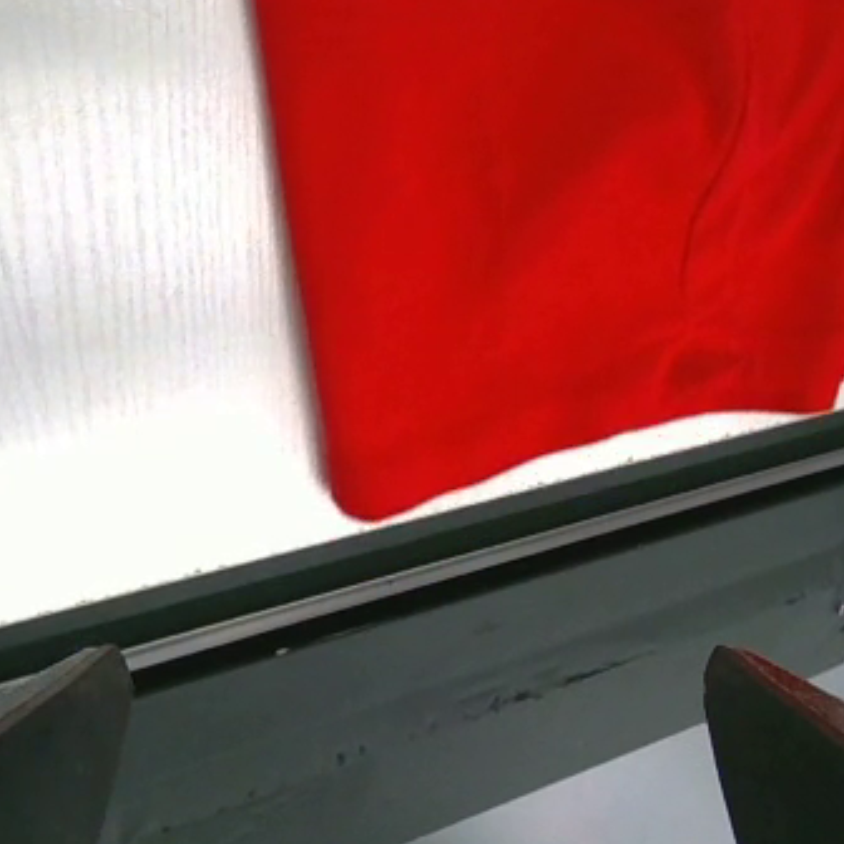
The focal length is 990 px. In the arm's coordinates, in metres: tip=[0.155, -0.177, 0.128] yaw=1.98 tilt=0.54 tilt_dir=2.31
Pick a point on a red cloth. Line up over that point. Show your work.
Red cloth: at (594, 169)
Spot straight below the gripper: (167, 338)
Error right in the picture: about 0.111 m
Error up in the picture: about 0.020 m
Picture right, in the arm's axes = (cos(yaw), sin(yaw)) = (cos(1.98), sin(1.98)) = (-0.398, 0.917)
Picture up, in the arm's axes = (-sin(yaw), cos(yaw)) = (-0.917, -0.398)
Move = error right * picture right + error up * picture up = 0.111 * (-0.398, 0.917) + 0.020 * (-0.917, -0.398) = (-0.063, 0.094) m
Target = tip + move = (0.155, -0.177) + (-0.063, 0.094) = (0.092, -0.083) m
Length of the move = sqrt((-0.063)^2 + 0.094^2) = 0.113 m
Already lined up (within 0.02 m)? 0.113 >= 0.02, so no
